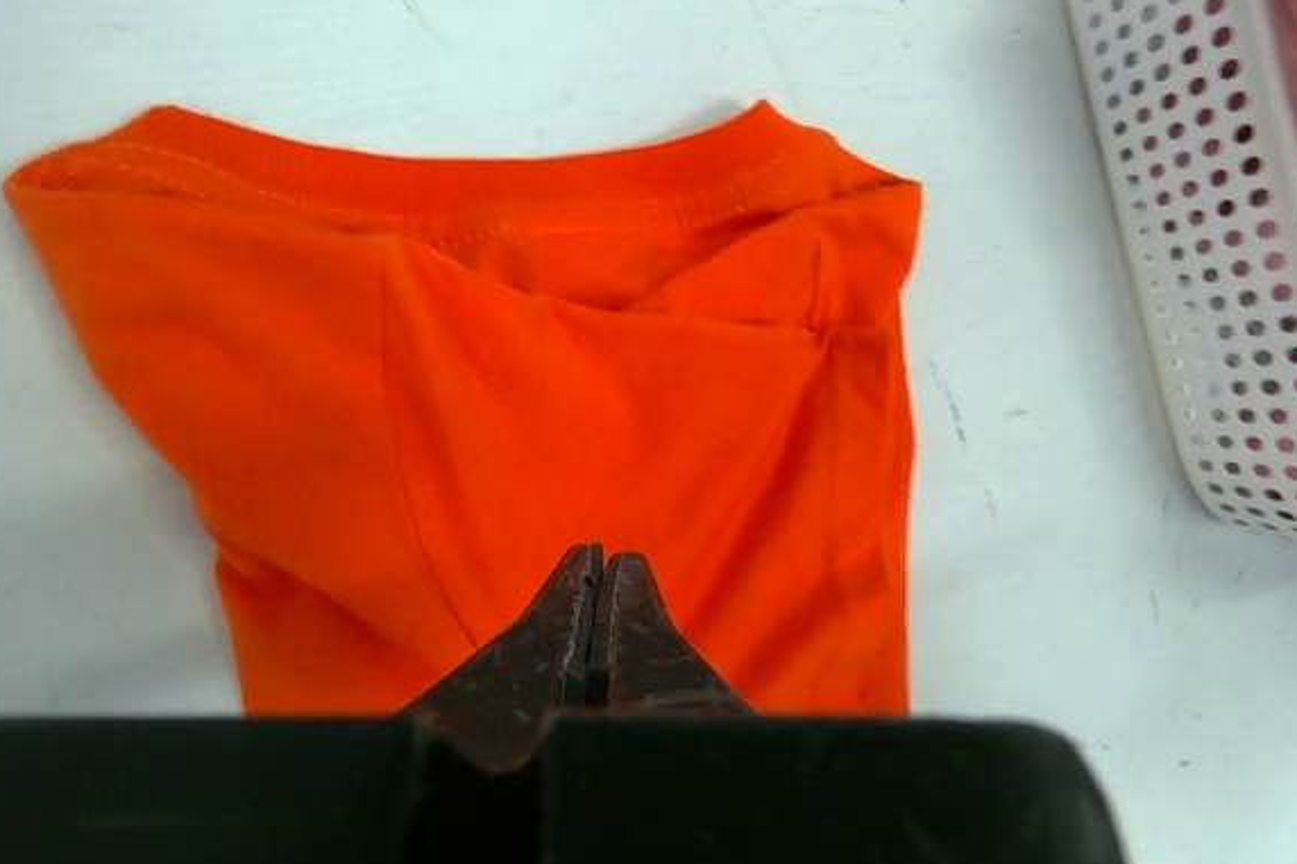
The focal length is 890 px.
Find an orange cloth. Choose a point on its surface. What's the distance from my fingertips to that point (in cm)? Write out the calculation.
Where the fingertips would meet: pixel (608, 571), depth ~ 14.9 cm
Orange cloth: pixel (418, 377), depth ~ 22.9 cm
Forward = object depth - fingertip depth = 22.9 - 14.9 = 8.0 cm
Right of the fingertips ~ -5.2 cm
Down from the fingertips ~ -4.1 cm
Straight-line distance = sqrt(forward**2 + right**2 + down**2) = sqrt(8.0**2 + (-5.2)**2 + (-4.1)**2) = 10.4 cm
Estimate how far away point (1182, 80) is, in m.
0.326
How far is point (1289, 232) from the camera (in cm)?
30.4
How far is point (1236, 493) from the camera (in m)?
0.362
